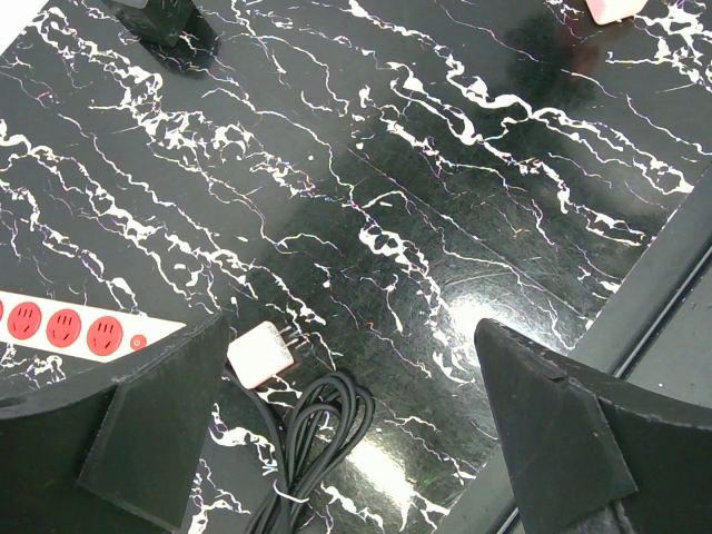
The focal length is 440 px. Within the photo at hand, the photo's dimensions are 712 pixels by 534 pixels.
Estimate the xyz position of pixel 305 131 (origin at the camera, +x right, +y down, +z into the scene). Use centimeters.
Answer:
(-5.2, -13.8, 42.8)

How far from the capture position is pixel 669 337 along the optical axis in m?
0.336

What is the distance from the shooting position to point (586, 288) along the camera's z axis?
0.355m

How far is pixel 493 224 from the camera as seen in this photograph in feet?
1.243

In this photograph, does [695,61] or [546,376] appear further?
[695,61]

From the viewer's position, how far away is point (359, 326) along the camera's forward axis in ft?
1.251

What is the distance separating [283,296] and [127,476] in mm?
315

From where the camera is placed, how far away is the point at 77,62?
49.7cm

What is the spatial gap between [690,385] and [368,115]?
35.3 centimetres

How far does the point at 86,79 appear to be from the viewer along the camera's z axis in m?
0.490

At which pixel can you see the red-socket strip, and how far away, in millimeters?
[68,326], 396 millimeters

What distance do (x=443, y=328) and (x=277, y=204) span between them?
19.4cm

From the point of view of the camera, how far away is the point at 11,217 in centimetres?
47.0

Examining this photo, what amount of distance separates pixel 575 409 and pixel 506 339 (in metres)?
0.040

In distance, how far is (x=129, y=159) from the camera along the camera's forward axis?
458mm

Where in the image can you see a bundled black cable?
(318, 428)

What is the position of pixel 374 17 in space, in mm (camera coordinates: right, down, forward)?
(17, -260, 441)

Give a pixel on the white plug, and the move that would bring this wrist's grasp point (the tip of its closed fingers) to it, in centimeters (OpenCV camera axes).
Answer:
[263,354], offset (-7.7, 5.1, 21.5)

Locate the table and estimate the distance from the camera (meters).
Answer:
(467, 167), 0.393 meters

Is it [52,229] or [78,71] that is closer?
[52,229]

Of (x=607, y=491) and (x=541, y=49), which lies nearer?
(x=607, y=491)
